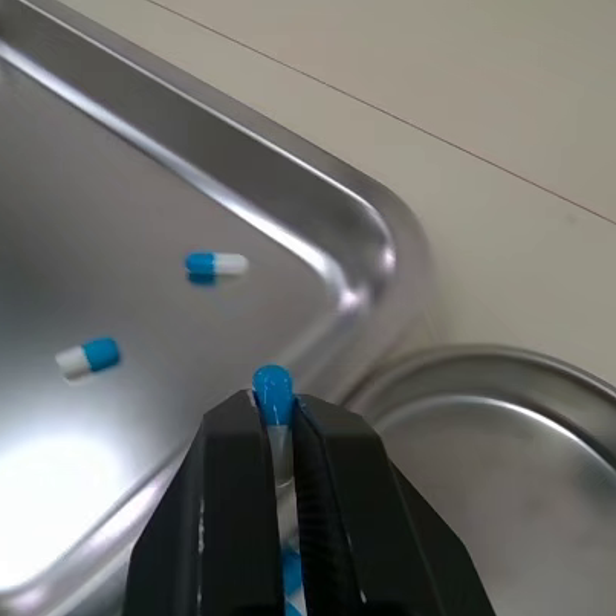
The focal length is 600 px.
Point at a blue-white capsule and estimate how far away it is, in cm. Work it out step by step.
Location: (94, 356)
Endpoints: (60, 368), (116, 348)
Apparent size = √((116 - 60)² + (368 - 348)²) = 59 px
Physical size ≈ 2.0 cm
Distance from the camera = focal length · physical size / apparent size = 600 · 2.0 / 59 = 20.3 cm
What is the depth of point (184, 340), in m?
0.210
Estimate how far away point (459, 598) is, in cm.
6.1
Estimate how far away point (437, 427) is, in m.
0.181
